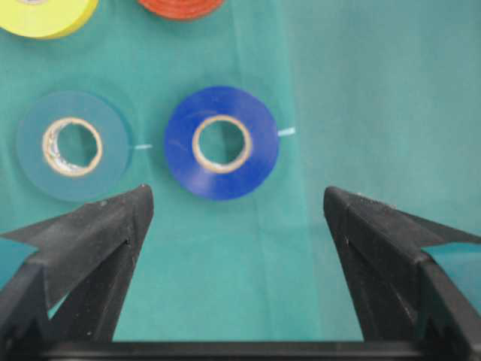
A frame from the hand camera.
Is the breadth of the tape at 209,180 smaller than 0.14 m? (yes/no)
Yes
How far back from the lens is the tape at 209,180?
Approximately 319 mm.
